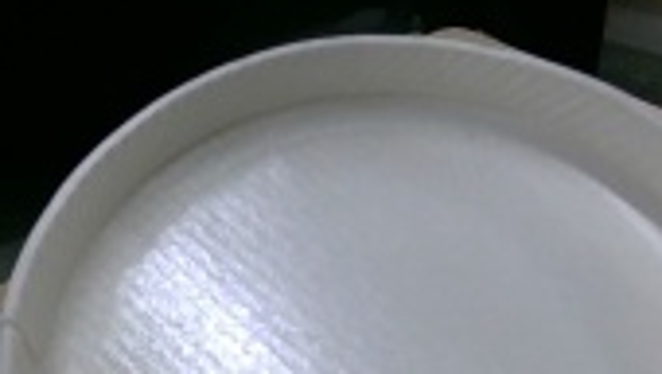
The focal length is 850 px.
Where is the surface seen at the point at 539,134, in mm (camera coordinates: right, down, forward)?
(21, -5, 90)

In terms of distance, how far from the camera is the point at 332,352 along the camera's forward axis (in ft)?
0.25

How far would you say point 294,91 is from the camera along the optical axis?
0.304ft

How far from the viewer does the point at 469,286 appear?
81 millimetres

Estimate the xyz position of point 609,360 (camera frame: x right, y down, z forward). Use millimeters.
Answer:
(25, 16, 76)

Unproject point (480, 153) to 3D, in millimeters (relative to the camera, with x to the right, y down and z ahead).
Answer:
(16, -3, 90)

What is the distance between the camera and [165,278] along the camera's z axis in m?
0.08

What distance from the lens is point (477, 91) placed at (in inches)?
3.60

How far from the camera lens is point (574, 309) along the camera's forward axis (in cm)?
7.9

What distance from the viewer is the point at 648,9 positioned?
2.04m

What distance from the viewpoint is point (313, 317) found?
0.08m

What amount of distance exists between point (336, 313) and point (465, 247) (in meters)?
0.01

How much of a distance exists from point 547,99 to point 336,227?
0.083 ft

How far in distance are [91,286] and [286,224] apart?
20 mm

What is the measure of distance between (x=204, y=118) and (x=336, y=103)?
0.01m

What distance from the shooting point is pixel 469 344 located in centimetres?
7.7
